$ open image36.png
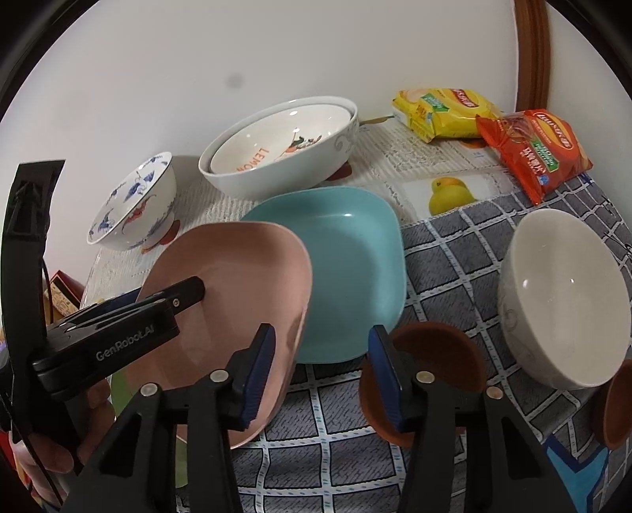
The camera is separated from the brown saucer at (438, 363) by 12.3 cm.
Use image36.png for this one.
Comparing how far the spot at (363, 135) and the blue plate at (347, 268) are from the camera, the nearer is the blue plate at (347, 268).
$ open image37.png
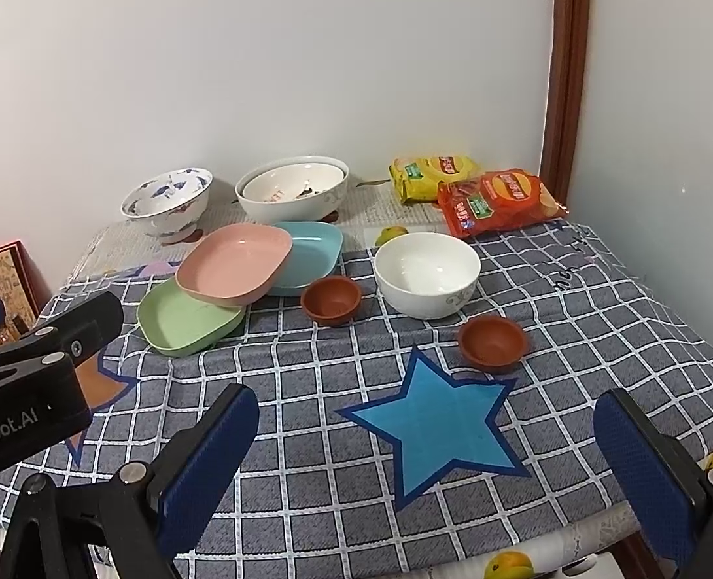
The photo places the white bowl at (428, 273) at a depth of 49.7 cm.
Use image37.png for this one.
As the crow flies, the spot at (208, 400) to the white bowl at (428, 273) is 30.0 cm.
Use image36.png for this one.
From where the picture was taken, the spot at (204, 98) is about 27.0 cm away.
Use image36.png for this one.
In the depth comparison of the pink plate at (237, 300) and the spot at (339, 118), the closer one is the pink plate at (237, 300).
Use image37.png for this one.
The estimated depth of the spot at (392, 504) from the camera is 29.8 cm.
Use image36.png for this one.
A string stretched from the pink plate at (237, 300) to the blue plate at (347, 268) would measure 8.8 cm.
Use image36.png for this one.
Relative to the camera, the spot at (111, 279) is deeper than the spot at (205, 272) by 11.1 cm.
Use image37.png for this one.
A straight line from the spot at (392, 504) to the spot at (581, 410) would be 20.0 cm long.
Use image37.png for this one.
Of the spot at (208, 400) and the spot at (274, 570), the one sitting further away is the spot at (208, 400).
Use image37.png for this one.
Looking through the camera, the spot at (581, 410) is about 33.4 cm away.
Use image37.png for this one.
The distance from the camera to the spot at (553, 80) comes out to 67.5 cm.
